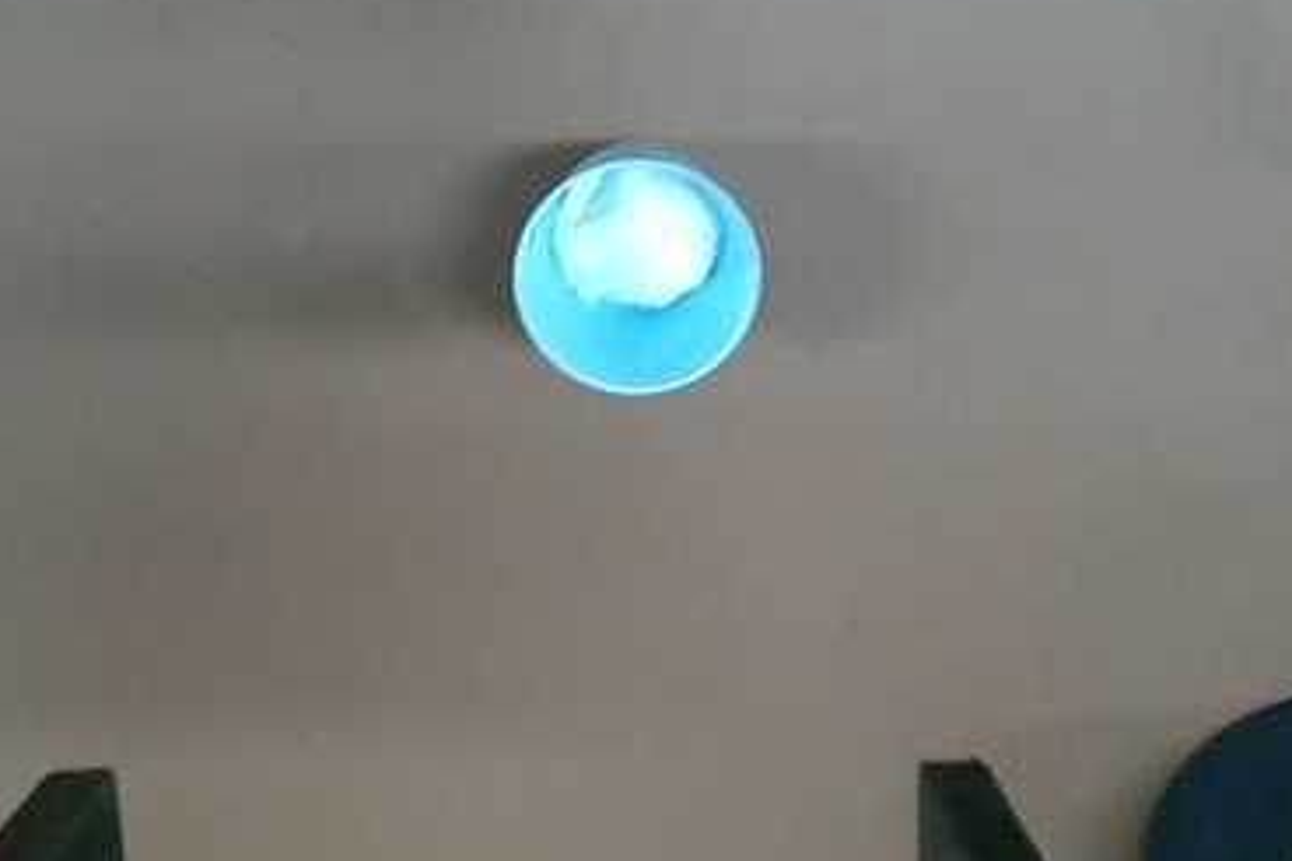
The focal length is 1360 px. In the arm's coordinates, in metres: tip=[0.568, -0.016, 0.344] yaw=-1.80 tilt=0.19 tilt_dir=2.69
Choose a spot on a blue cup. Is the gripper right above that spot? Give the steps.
Blue cup: at (642, 257)
Going straight down, the gripper lands at: (610, 187)
Error right in the image ≈ 0.011 m
Error up in the image ≈ -0.025 m
Image right, in the arm's axes = (cos(yaw), sin(yaw)) = (cos(-1.80), sin(-1.80)) = (-0.227, -0.974)
Image up, in the arm's axes = (-sin(yaw), cos(yaw)) = (0.974, -0.227)
Move = error right × image right + error up × image up = 0.011 × (-0.227, -0.974) + (-0.025) × (0.974, -0.227) = (-0.027, -0.005) m
Goal = tip + move = (0.568, -0.016) + (-0.027, -0.005) = (0.541, -0.021) m
Distance to move = √((-0.027)² + (-0.005)²) = 0.027 m
Lined up (within 0.02 m)? 0.027 ≥ 0.02, so no
